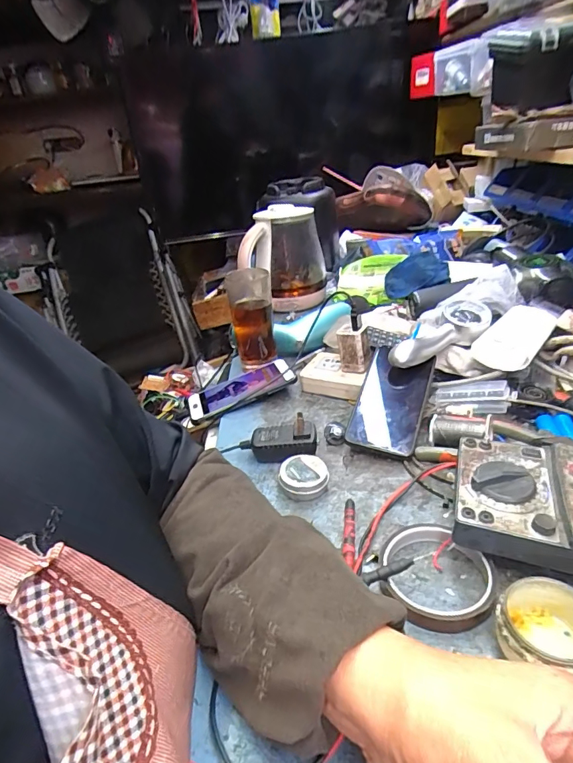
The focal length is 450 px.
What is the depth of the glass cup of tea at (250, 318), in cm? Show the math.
Edge pixels: (245, 268), (256, 367)
True span parallel to the image plane ~ 15.4 cm
Span in the image = sqrt((256 - 245)**2 + (367 - 268)**2) = 100 px
Depth = focal length * true span / span in the image = 450 * 15.4 / 100 = 69.3 cm
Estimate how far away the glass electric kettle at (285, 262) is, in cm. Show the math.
Edge pixels: (282, 203), (281, 312)
True span parallel to the image plane ~ 21.7 cm
Span in the image = sqrt((282 - 281)**2 + (312 - 203)**2) = 109 px
Depth = focal length * true span / span in the image = 450 * 21.7 / 109 = 89.6 cm
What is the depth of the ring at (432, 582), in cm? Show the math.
Edge pixels: (379, 584), (495, 584)
True span parallel to the image plane ~ 9.2 cm
Span in the image = 495 - 379 = 116 px
Depth = focal length * true span / span in the image = 450 * 9.2 / 116 = 35.7 cm
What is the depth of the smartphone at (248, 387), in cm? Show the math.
Edge pixels: (189, 413), (290, 368)
True span parallel to the image plane ~ 15.8 cm
Span in the image = sqrt((290 - 189)**2 + (413 - 368)**2) = 111 px
Depth = focal length * true span / span in the image = 450 * 15.8 / 111 = 64.1 cm
